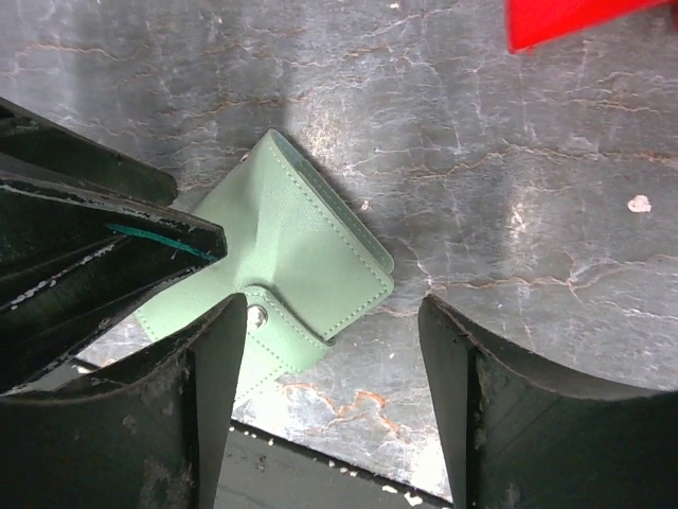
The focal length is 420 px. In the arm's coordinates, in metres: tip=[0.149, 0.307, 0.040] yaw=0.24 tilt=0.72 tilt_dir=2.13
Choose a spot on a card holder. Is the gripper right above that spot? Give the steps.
Card holder: pixel (311, 269)
Spot straight below the gripper: (340, 294)
Offset right in the picture ≈ -0.011 m
Offset up in the picture ≈ 0.009 m
Picture right, in the arm's axes = (cos(yaw), sin(yaw)) = (cos(0.24), sin(0.24)) = (0.971, 0.238)
Picture up, in the arm's axes = (-sin(yaw), cos(yaw)) = (-0.238, 0.971)
Move = offset right × picture right + offset up × picture up = -0.011 × (0.971, 0.238) + 0.009 × (-0.238, 0.971) = (-0.013, 0.006) m
New position = tip + move = (0.149, 0.307) + (-0.013, 0.006) = (0.136, 0.313) m
Length of the move = √((-0.013)² + 0.006²) = 0.014 m
Lined up (within 0.02 m)? 0.014 < 0.02, so yes
